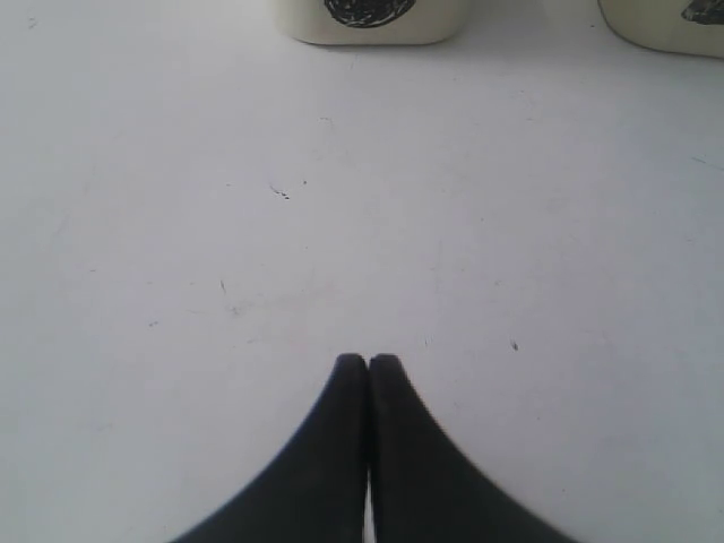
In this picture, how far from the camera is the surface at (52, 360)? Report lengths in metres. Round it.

0.23 metres

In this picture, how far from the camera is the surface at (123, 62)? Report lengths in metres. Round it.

0.39 metres

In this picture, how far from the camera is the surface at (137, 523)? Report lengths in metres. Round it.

0.19 metres

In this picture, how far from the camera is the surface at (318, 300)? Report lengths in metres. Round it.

0.26 metres

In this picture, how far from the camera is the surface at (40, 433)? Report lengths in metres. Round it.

0.21 metres

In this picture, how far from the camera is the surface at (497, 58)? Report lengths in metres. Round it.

0.44 metres

